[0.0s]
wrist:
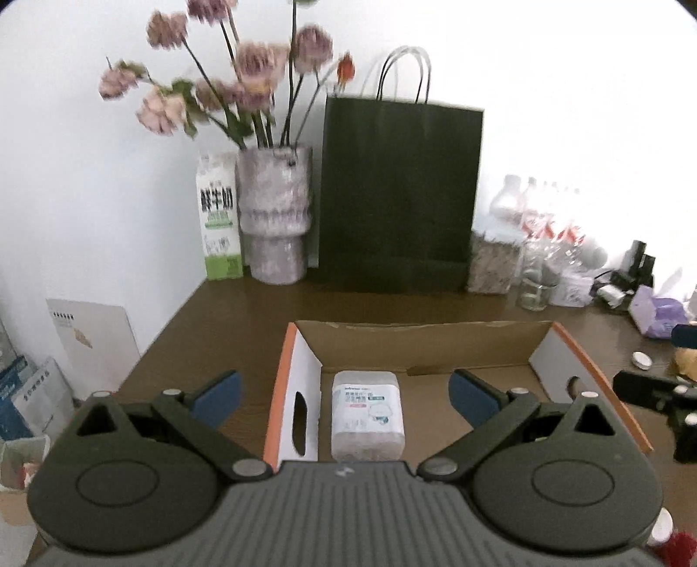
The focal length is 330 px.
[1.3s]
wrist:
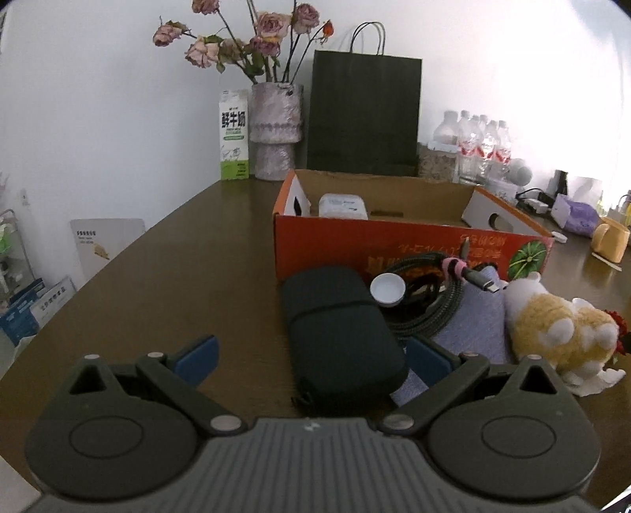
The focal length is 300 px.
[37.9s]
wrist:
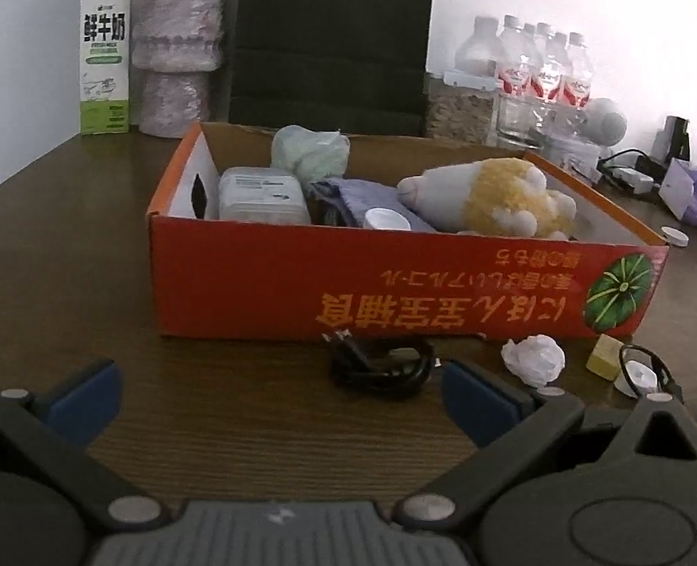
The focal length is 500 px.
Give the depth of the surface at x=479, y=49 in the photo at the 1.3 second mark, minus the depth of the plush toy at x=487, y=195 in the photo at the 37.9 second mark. 22.5 cm
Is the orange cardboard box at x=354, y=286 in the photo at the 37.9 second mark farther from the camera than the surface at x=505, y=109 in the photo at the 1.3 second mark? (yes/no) No
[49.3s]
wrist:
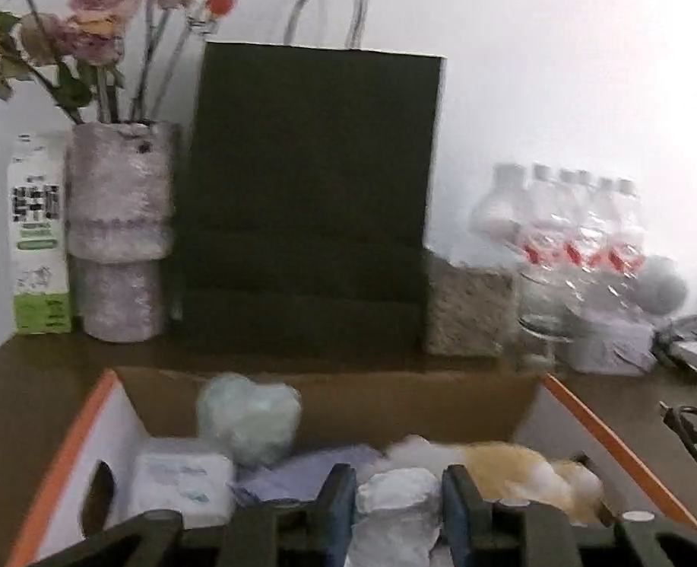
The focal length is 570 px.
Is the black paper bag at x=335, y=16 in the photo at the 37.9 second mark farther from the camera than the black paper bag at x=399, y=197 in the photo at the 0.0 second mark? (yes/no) Yes
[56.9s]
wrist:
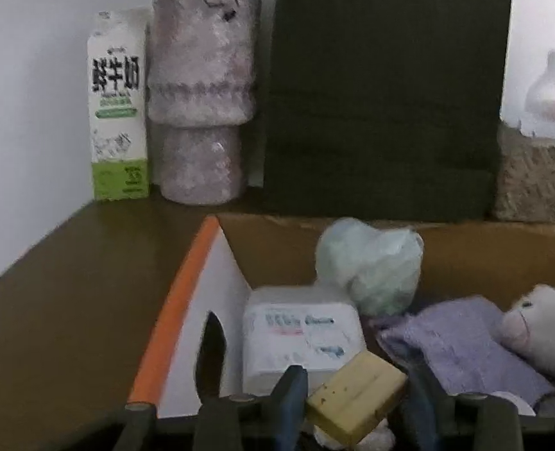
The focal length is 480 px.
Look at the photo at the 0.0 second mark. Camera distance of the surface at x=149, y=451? 5.6 cm
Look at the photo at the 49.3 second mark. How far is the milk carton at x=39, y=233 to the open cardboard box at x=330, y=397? 41.6 cm
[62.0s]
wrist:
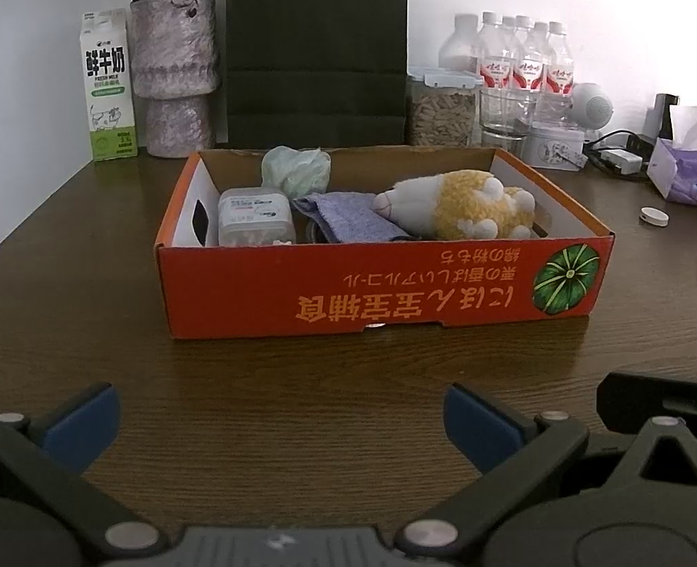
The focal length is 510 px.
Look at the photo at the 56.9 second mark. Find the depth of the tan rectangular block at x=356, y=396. 14.2 cm
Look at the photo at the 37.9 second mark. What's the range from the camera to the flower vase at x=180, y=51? 57.4 cm
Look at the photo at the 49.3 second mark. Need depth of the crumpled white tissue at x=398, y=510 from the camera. 13.8 cm
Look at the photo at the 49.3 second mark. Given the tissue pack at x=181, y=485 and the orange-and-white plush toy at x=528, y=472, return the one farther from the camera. The tissue pack
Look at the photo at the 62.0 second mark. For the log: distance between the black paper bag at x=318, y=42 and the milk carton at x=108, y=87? 32.1 cm
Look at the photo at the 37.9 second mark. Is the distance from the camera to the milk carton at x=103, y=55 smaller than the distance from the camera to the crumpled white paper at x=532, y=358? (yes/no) No
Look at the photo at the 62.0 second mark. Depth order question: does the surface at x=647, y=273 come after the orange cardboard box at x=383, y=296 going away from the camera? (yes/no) Yes
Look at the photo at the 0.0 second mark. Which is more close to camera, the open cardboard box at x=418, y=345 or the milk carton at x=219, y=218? The open cardboard box
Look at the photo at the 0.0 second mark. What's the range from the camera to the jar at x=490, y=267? 54.8 cm
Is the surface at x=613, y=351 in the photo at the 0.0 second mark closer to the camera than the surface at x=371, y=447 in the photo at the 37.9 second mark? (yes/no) No
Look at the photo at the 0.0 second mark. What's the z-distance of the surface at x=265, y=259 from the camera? 56.8 cm
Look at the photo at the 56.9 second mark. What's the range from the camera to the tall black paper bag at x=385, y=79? 48.4 cm
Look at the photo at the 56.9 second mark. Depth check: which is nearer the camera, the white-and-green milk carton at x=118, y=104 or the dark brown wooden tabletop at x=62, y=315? The dark brown wooden tabletop
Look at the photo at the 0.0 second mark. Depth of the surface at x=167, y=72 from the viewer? 48.8 cm
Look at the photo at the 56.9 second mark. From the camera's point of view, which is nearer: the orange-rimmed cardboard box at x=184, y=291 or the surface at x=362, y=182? The orange-rimmed cardboard box at x=184, y=291
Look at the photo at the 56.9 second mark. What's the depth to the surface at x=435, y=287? 33.0 cm
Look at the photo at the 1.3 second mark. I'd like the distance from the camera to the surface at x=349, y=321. 20.4 cm
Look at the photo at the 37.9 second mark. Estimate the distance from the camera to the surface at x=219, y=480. 19.1 cm
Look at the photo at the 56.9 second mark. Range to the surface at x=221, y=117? 51.8 cm
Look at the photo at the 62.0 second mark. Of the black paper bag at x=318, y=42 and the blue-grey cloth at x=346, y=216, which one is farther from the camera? The black paper bag
